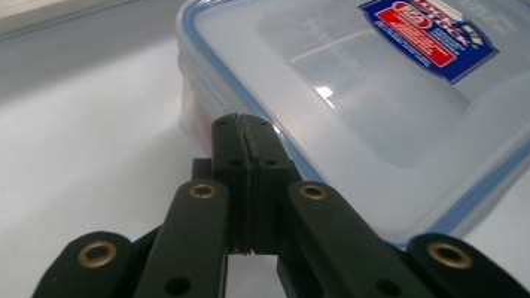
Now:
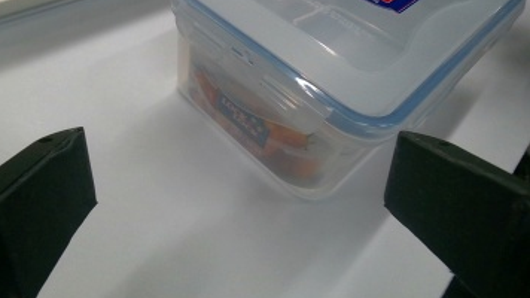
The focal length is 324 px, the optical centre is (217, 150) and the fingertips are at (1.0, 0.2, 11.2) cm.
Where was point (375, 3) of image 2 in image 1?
[425, 67]
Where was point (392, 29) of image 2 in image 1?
[439, 107]
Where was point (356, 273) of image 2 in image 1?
out of view
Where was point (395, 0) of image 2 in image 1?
[450, 64]
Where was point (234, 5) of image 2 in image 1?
[252, 53]
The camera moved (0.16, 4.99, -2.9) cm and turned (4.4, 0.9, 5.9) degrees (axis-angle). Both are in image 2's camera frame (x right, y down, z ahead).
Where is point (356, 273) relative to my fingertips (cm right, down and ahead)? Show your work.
Match in image 1: out of view, so can't triangulate
Estimated depth ≈ 14.8 cm
Right of the camera = (x - centre x) · depth / focal length = (356 - 217) · 14.8 / 324 = 6.3 cm
Down from the camera = (y - centre y) · depth / focal length = (273 - 150) · 14.8 / 324 = 5.6 cm
From the fingertips = (right, down, depth) - fingertips = (6.3, 5.6, 14.8) - (1.0, 0.2, 11.2) = (5.3, 5.4, 3.6) cm
If I closed now, would that point be between the fingertips? no
